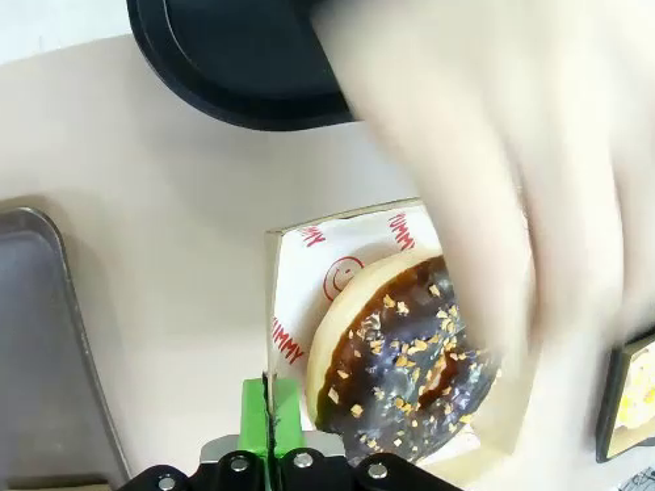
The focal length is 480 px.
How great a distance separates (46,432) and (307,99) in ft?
1.089

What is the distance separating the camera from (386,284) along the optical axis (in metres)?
0.151

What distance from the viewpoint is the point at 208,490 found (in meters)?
0.091

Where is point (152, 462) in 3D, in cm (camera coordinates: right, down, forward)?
(-14.7, 18.7, 35.9)

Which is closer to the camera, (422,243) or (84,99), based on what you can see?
(422,243)

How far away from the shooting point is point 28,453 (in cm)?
32.1

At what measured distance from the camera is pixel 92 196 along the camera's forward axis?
0.992ft

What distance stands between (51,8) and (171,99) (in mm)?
115

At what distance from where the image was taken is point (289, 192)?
337 mm

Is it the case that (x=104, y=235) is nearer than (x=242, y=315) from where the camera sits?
Yes

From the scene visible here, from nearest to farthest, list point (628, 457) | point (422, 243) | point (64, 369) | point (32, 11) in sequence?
point (422, 243) → point (32, 11) → point (64, 369) → point (628, 457)

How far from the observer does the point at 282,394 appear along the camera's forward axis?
0.435ft

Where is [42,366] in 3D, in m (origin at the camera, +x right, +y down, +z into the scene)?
(-0.216, 0.093, 0.310)

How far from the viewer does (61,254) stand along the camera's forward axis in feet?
0.949

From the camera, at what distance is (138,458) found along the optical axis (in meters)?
0.355

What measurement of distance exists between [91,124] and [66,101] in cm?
2.5

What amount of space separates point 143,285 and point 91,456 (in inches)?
6.32

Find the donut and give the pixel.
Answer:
(403,366)
